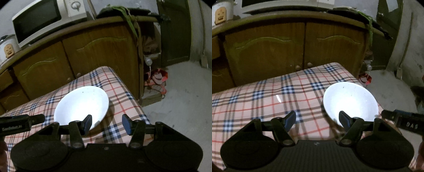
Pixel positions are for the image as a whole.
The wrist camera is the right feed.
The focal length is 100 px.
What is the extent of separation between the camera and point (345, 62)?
0.530 metres

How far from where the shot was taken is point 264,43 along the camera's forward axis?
330 mm

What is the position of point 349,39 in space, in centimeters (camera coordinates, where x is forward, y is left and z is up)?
(44.1, -16.0, 25.8)

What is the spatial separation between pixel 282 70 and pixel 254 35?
0.214 meters

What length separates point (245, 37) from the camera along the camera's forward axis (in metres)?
0.277

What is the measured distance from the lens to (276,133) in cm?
7.0

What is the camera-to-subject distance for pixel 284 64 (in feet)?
1.383

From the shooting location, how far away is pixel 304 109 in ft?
0.856

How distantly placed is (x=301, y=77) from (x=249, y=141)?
32.5cm

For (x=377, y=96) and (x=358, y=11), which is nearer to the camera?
(x=358, y=11)

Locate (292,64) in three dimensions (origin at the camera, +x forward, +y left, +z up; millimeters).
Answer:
(435, 115, 122)

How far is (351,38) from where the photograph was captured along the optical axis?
0.440 metres

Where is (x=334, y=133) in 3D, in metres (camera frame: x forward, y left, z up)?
(0.221, -0.041, -0.103)

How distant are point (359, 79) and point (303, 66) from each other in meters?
0.653

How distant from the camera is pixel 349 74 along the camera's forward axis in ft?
1.339

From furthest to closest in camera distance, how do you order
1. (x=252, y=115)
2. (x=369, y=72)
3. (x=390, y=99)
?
(x=369, y=72) → (x=390, y=99) → (x=252, y=115)

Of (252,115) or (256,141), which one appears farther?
(252,115)

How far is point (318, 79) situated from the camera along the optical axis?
364 mm

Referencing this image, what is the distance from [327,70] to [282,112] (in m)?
0.271

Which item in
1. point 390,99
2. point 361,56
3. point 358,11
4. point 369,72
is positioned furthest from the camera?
point 369,72

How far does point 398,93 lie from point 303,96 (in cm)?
153.9

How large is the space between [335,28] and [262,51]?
0.337m

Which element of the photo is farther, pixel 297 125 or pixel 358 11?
pixel 358 11
